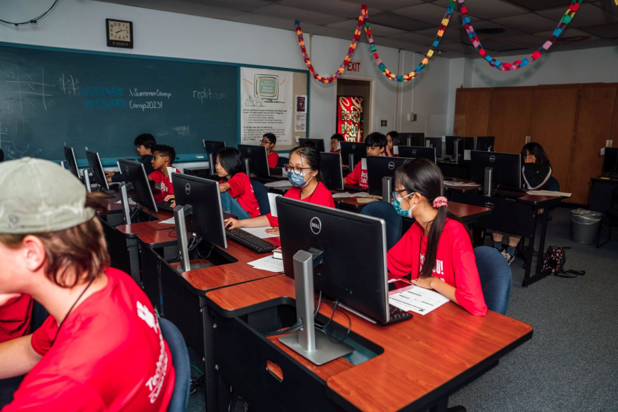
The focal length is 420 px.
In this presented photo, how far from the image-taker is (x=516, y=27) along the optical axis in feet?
19.4

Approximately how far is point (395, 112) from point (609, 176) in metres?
3.52

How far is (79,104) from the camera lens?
15.6 ft

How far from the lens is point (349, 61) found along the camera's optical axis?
6.91 meters

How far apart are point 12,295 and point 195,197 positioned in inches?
39.1

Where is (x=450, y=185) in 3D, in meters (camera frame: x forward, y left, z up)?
(4.41, -1.47, 0.21)

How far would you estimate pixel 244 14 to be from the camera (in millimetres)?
5340

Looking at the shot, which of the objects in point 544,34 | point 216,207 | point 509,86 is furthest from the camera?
point 509,86

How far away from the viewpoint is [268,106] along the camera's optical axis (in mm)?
6234

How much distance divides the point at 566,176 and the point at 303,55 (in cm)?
498

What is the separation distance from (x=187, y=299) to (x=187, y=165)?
13.4ft

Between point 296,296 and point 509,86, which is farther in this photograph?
point 509,86

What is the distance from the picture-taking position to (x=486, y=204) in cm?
388

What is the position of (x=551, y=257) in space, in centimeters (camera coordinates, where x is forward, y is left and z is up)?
(399, -228, -49)

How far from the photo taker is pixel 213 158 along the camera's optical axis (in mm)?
5359

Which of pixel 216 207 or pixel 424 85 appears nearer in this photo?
pixel 216 207

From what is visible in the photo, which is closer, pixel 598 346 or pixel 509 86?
pixel 598 346

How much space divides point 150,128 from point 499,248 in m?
4.26

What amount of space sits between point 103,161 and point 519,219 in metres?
4.49

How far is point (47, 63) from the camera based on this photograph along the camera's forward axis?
4.49 meters

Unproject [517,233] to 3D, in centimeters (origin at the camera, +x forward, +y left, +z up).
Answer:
(382, -188, -25)

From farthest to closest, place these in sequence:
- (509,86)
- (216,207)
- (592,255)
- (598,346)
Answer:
(509,86)
(592,255)
(598,346)
(216,207)

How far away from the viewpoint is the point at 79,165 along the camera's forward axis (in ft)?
15.8
